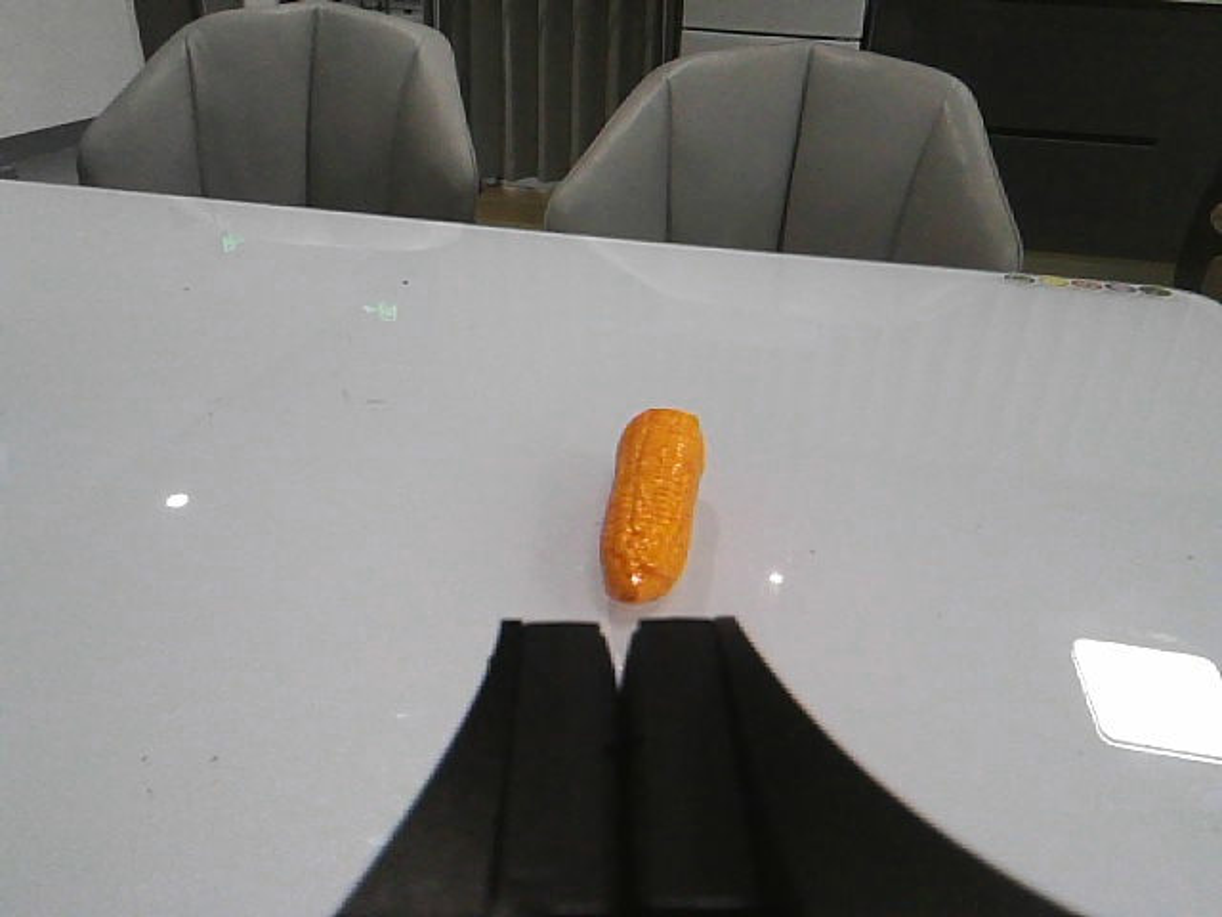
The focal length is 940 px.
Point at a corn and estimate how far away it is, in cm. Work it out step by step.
Location: (659, 457)
Opposite edges: (610, 498), (694, 513)
Size in the image = √((694 − 610)² + (513 − 498)²) = 85 px
True size ≈ 3.8 cm
Distance from the camera = focal length × true size ÷ size in the image = 940 × 3.8 ÷ 85 = 42.0 cm
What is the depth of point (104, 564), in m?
0.414
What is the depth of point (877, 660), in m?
0.386
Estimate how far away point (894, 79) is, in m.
0.978
